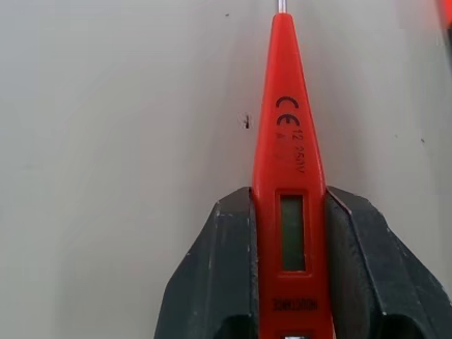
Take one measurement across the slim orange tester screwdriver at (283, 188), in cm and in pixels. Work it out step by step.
Physical size ~ 1.6 cm
Edge pixels: (252, 189), (325, 187)
Apparent size = sqrt((325 - 252)**2 + (189 - 187)**2) = 73 px
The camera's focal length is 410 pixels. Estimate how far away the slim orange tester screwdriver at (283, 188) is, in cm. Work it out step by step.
Distance = focal length * physical size / apparent size = 410 * 1.6 / 73 = 9.0 cm
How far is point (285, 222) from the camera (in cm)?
8.7
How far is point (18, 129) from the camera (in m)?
0.10
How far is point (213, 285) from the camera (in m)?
0.06
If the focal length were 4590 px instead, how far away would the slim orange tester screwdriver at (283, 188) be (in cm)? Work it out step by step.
Distance = focal length * physical size / apparent size = 4590 * 1.6 / 73 = 100.6 cm
